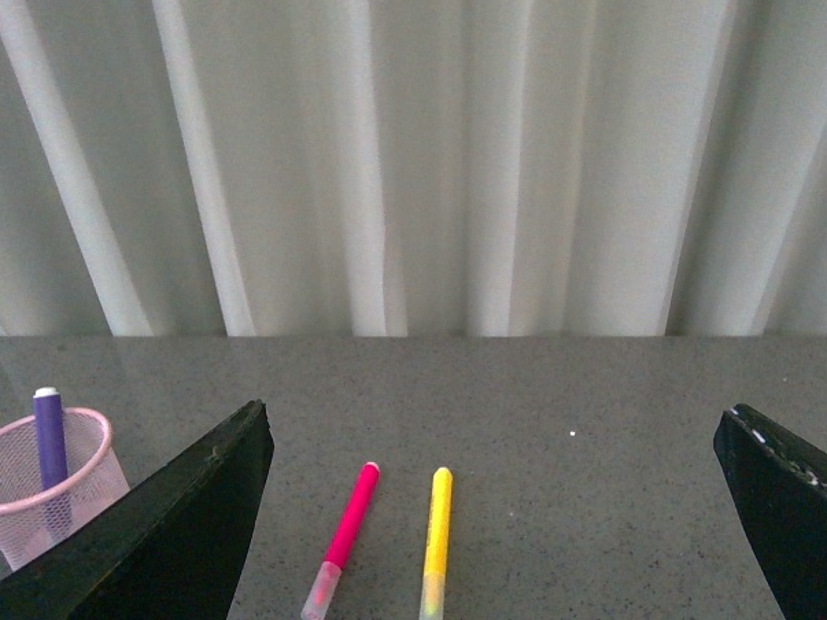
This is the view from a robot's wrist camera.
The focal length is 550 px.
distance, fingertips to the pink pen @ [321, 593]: 32.4 centimetres
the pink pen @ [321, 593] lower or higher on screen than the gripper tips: lower
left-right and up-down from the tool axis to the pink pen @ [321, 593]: 8.7 centimetres left, 28.0 centimetres down
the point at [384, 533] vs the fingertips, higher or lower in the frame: lower
